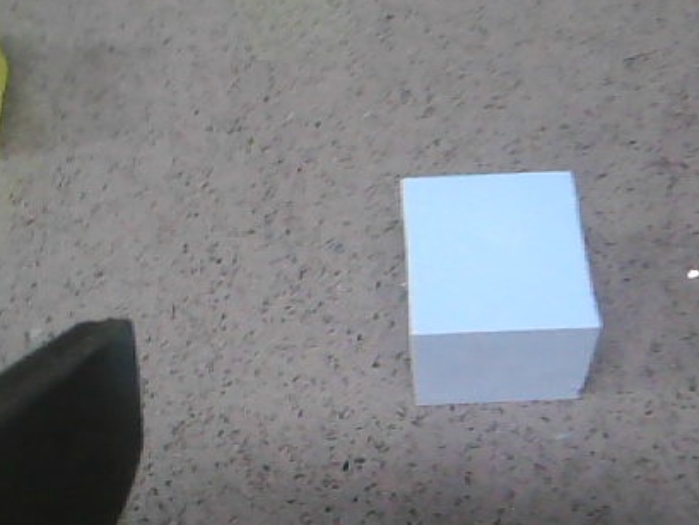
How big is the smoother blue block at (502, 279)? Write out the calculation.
True size: about 8.0 cm
Edges: (496, 175), (509, 398)
Apparent size = sqrt((509 - 496)^2 + (398 - 175)^2) = 223 px
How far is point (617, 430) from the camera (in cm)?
29.9
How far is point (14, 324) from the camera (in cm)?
32.8
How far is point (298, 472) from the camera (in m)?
0.292
